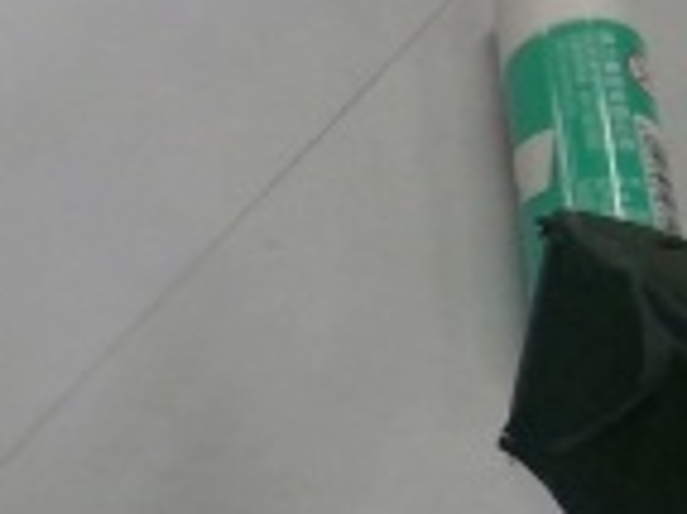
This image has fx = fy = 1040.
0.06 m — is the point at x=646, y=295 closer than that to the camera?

No

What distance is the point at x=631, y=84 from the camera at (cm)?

About 20.0 cm

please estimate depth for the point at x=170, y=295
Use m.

About 0.189 m

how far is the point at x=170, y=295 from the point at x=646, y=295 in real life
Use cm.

About 10.8 cm

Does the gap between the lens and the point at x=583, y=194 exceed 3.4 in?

Yes

